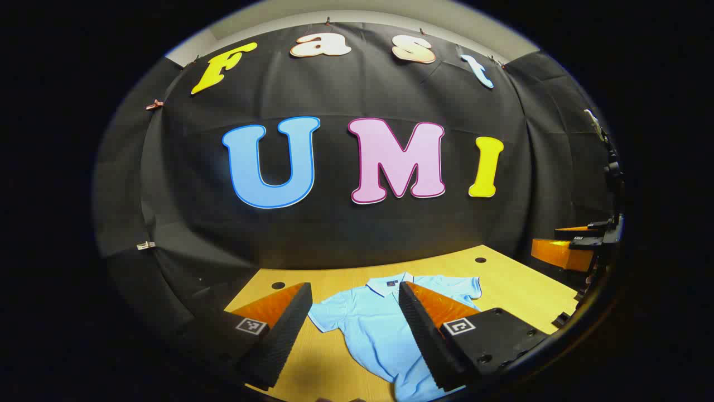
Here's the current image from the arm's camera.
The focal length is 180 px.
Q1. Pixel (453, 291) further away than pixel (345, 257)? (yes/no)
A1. No

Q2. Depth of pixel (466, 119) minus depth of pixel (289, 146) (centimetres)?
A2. ~7.3 cm

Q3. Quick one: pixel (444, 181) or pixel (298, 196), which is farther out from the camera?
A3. Pixel (444, 181)

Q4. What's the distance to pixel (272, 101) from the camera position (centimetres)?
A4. ~43.3 cm

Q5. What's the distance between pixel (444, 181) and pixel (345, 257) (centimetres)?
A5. ~49.2 cm

